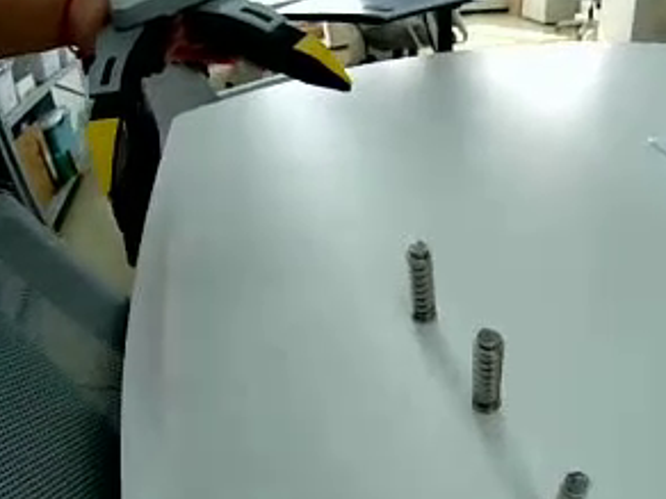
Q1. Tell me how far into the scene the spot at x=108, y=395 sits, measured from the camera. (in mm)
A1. approx. 333 mm

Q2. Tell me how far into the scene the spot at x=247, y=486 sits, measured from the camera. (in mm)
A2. approx. 239 mm

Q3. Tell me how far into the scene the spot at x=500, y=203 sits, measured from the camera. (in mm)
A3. approx. 400 mm

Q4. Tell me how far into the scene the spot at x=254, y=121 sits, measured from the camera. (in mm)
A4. approx. 656 mm

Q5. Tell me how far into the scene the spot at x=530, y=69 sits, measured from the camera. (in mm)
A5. approx. 689 mm

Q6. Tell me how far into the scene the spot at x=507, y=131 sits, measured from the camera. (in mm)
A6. approx. 514 mm

